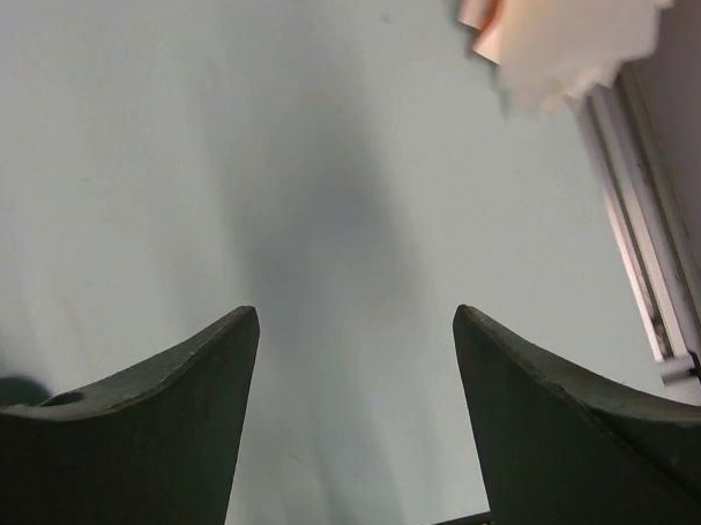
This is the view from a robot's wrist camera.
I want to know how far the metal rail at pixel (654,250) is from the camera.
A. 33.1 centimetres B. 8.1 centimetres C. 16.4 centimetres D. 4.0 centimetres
A
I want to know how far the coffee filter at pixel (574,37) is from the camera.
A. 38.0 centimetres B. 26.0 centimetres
B
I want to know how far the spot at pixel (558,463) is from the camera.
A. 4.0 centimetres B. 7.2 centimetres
B
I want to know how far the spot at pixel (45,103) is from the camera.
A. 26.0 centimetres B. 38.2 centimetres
B
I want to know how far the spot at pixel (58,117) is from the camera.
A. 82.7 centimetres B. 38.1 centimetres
B
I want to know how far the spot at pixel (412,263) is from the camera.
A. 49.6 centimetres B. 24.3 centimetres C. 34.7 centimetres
C
